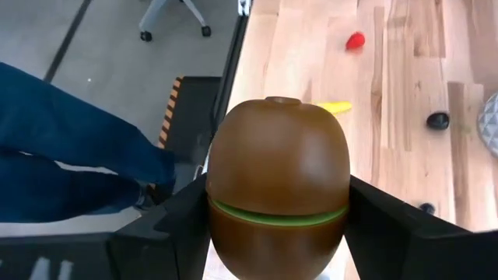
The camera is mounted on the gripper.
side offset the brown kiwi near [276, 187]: left by 0.4 cm
